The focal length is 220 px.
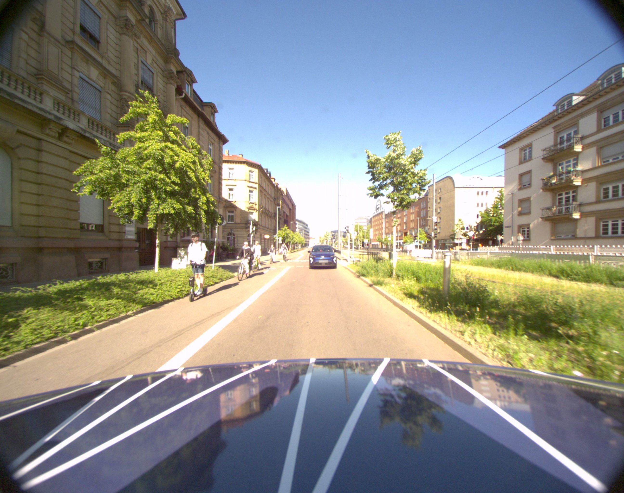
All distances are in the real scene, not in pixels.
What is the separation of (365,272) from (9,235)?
1335 centimetres

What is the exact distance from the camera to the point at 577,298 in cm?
674

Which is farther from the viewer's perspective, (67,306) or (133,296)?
(133,296)

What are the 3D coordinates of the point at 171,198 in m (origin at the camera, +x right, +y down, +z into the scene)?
(-5.56, -1.97, 8.61)

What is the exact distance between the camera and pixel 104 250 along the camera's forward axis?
1113cm

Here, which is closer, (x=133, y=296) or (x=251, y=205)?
(x=133, y=296)

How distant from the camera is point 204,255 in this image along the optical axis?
21.8 feet

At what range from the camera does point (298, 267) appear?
1615 cm

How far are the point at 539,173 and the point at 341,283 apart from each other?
3042 centimetres

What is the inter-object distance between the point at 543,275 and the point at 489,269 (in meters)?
3.89

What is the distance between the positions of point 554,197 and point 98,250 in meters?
38.6

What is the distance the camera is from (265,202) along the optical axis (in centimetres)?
4515

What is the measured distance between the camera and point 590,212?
2006cm

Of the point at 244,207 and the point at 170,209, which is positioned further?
the point at 244,207

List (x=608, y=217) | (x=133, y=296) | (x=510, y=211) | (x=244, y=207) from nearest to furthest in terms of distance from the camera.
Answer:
(x=133, y=296)
(x=608, y=217)
(x=510, y=211)
(x=244, y=207)

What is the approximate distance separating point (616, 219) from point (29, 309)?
114 feet

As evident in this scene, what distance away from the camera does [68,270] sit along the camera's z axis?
9.23 m

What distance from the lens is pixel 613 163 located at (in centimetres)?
1850

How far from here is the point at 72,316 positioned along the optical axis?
4.67 m

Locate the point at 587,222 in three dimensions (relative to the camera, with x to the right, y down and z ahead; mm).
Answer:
(25415, -2420, 20335)

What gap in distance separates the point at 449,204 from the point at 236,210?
2005 inches

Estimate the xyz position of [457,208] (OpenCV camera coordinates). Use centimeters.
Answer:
(3445, -962, 5251)

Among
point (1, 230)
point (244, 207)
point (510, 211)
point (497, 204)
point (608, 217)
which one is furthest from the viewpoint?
point (497, 204)
